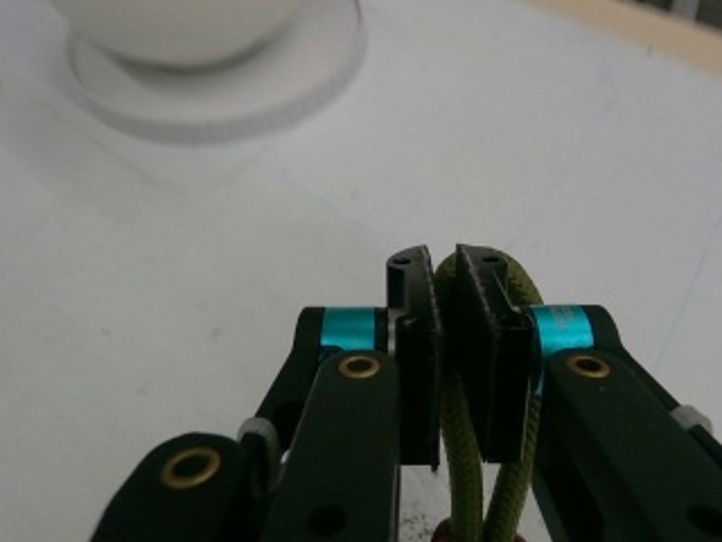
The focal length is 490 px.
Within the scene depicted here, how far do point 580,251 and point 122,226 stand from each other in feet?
0.671

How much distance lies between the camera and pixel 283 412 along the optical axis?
0.074 meters

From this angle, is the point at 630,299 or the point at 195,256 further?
the point at 195,256

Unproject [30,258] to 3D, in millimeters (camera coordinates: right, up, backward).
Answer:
(-143, 5, -221)

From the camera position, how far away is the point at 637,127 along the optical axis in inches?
9.68

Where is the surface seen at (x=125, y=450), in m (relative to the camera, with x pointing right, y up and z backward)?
(-0.082, -0.062, -0.175)

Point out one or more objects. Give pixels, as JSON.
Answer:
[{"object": "green cord", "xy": [461, 450]}]

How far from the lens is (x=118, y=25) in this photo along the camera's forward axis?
0.219m

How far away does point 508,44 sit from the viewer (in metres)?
0.287

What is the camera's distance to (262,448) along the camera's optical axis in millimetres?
65

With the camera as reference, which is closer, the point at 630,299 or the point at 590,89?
the point at 630,299

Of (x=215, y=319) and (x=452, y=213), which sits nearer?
(x=215, y=319)

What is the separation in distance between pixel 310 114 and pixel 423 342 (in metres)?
0.207

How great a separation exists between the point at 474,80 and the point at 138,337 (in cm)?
21.4

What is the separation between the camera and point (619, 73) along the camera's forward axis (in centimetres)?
26.9

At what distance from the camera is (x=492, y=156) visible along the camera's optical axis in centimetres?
23.9

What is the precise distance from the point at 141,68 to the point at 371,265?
0.564ft

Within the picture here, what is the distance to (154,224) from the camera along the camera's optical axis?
228 millimetres
